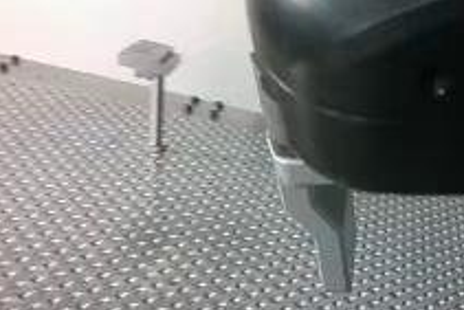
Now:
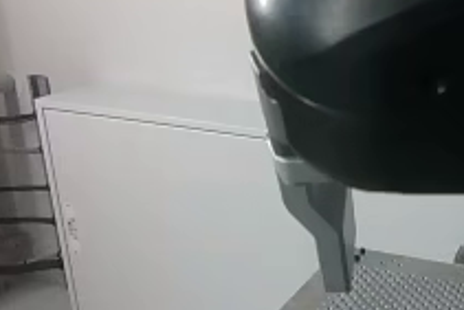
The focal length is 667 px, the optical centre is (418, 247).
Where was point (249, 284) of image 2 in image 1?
out of view
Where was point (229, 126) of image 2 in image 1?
out of view
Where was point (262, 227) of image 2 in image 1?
out of view
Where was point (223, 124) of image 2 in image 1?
out of view
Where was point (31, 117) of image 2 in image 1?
out of view
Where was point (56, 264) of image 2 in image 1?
out of view
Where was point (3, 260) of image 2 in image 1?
out of view
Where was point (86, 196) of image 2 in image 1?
out of view
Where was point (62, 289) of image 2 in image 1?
out of view
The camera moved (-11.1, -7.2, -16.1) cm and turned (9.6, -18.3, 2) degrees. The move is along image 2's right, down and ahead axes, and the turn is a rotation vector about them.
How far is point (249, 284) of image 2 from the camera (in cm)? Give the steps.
In image 1: out of view, so can't triangulate
Depth ≈ 178.8 cm
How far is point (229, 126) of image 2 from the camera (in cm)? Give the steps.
In image 1: out of view, so can't triangulate
Depth ≈ 160.4 cm
